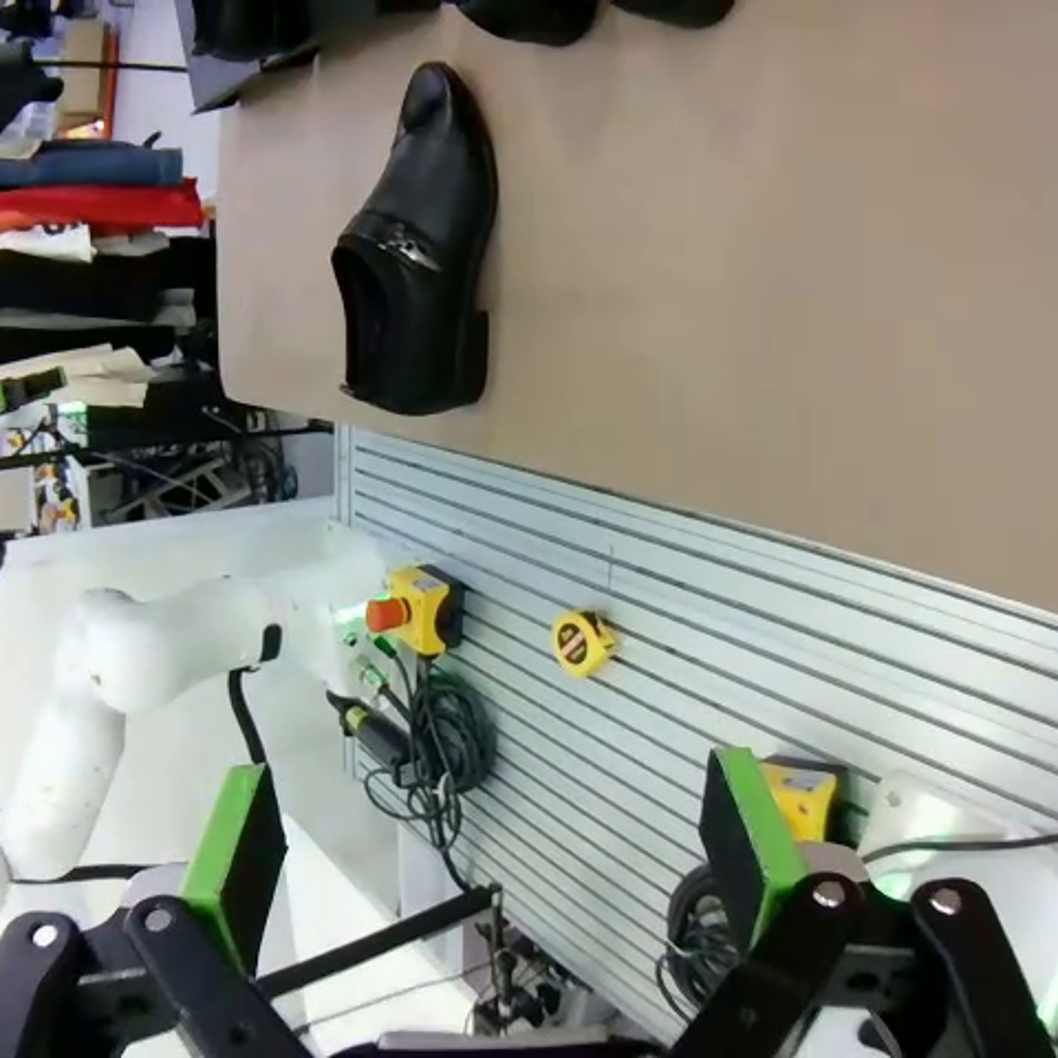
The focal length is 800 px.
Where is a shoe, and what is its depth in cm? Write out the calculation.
Position in the image: (406, 258)
Edges: (344, 233), (485, 242)
Apparent size = √((485 − 344)² + (242 − 233)²) = 141 px
Real size ≈ 10.1 cm
Distance from the camera = focal length × real size ÷ apparent size = 800 × 10.1 ÷ 141 = 57.3 cm
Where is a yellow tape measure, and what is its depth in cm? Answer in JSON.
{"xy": [583, 644], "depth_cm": 73.5}
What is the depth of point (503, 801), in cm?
90.9
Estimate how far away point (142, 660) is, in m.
0.80
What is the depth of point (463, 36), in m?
0.54
